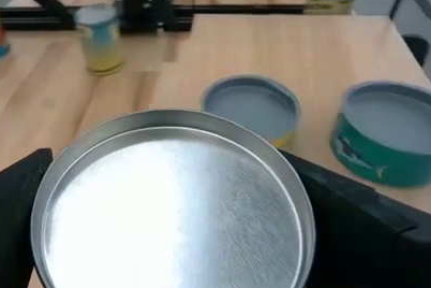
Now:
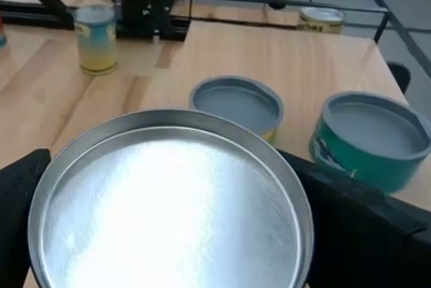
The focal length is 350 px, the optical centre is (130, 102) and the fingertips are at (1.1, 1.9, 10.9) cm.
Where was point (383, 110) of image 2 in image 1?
[407, 99]
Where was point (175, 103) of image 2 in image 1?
[184, 101]
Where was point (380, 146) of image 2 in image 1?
[405, 140]
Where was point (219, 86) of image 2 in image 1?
[231, 86]
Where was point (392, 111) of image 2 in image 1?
[418, 99]
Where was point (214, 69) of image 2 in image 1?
[223, 62]
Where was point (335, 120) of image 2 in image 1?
[355, 114]
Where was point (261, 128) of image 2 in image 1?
[279, 129]
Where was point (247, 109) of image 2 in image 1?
[262, 108]
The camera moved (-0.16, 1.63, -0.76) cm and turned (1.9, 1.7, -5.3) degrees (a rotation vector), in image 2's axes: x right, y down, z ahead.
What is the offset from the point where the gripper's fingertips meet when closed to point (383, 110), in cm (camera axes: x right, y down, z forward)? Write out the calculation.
Match in image 1: (407, 99)
Lens distortion: small
Without the rotation = (407, 99) rotated by (-1.9, -1.7, 5.3) degrees = (389, 135)
Parallax in y = 135 - 110 = 25 px
Pixels from centre = 135 - 102 = 33 px
Depth = (focal length * move down - pixels from centre * move ahead) / parallax = (350 * 1.63 - 33 * (-0.76)) / 25 = (570.5 - (-25.08)) / 25 = 595.58 / 25 = 23.8 cm
Right of the camera ≈ 17.4 cm
Down from the camera ≈ 0.6 cm
Offset = (right, down, depth) - fingertips = (17.4, 0.6, 23.8) - (1.1, 1.9, 10.9) = (16.3, -1.3, 12.9) cm
Between the fingers? no
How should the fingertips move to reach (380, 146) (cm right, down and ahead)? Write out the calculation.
Match in image 1: (405, 140)
Lens distortion: small
Without the rotation = (405, 140) rotated by (-1.9, -1.7, 5.3) degrees = (385, 175)
Parallax in y = 175 - 146 = 29 px
Pixels from centre = 175 - 102 = 73 px
Depth = (focal length * move down - pixels from centre * move ahead) / parallax = (350 * 1.63 - 73 * (-0.76)) / 29 = (570.5 - (-55.48)) / 29 = 625.98 / 29 = 21.6 cm
Right of the camera ≈ 15.6 cm
Down from the camera ≈ 2.8 cm
Offset = (right, down, depth) - fingertips = (15.6, 2.8, 21.6) - (1.1, 1.9, 10.9) = (14.5, 0.9, 10.7) cm
Between the fingers? no
